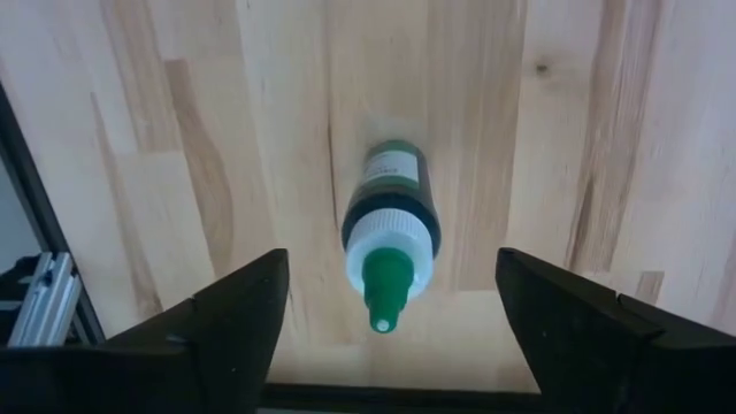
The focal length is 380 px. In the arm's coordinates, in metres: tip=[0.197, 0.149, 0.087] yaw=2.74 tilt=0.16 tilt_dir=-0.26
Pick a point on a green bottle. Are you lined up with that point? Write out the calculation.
Green bottle: pixel (390, 224)
Going straight down, the gripper lands at: (404, 270)
Offset right in the picture ≈ -0.004 m
Offset up in the picture ≈ 0.012 m
Picture right, in the arm's axes = (cos(yaw), sin(yaw)) = (cos(2.74), sin(2.74)) = (-0.920, 0.391)
Picture up, in the arm's axes = (-sin(yaw), cos(yaw)) = (-0.391, -0.920)
Move = offset right * picture right + offset up * picture up = -0.004 * (-0.920, 0.391) + 0.012 * (-0.391, -0.920) = (-0.001, -0.013) m
Target = tip + move = (0.197, 0.149) + (-0.001, -0.013) = (0.196, 0.136) m
Length of the move = sqrt((-0.001)^2 + (-0.013)^2) = 0.013 m
Lined up (within 0.02 m)? 0.013 < 0.02, so yes
